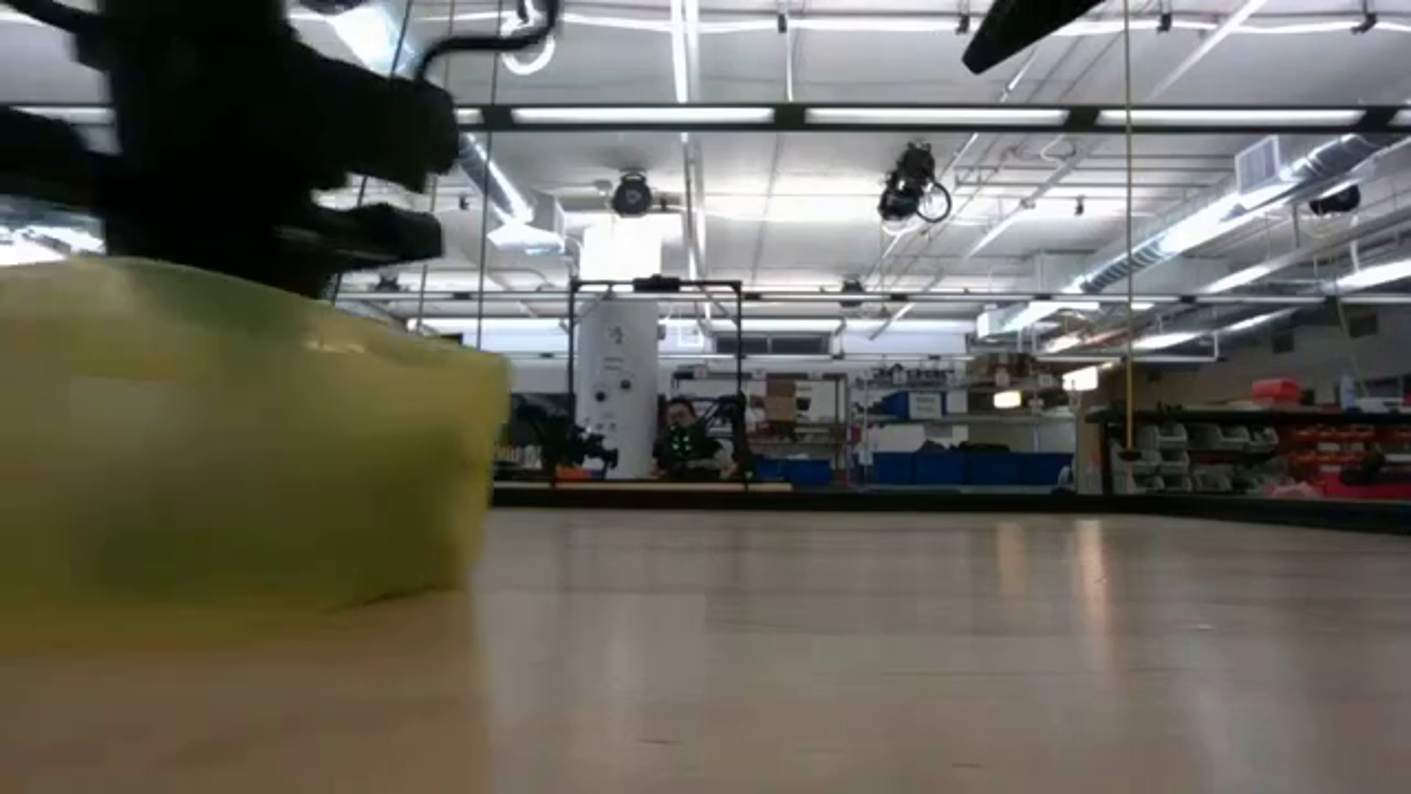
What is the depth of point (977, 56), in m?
0.324
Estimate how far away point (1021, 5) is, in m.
0.278
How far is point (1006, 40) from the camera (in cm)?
28.5
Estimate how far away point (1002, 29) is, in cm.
28.3
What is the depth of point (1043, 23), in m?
0.279
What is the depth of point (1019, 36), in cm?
28.3
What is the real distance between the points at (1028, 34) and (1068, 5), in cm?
1.6
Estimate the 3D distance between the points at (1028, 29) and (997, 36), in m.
0.011
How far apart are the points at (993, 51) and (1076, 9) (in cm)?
5.1
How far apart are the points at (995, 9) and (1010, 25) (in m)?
0.047
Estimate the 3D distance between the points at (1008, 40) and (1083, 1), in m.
0.028
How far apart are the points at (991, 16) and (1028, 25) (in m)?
0.047
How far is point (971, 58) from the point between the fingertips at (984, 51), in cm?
1.9
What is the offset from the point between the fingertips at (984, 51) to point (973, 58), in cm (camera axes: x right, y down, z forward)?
0.2, -0.6, 1.8
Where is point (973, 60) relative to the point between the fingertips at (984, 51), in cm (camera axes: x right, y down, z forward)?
0.2, -0.5, 1.8
